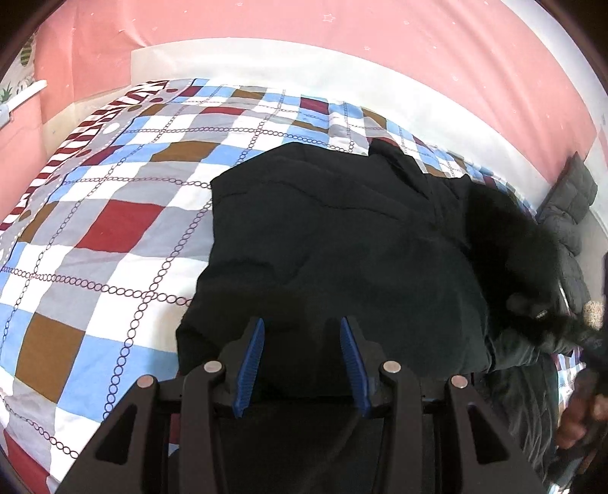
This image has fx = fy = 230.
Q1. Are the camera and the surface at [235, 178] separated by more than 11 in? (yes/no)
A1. no

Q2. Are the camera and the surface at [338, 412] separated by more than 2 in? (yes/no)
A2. yes

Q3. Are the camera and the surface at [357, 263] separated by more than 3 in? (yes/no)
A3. yes

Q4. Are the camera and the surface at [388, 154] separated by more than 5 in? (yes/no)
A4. yes

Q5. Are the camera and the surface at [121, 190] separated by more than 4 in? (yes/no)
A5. yes

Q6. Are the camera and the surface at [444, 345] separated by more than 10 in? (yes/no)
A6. no

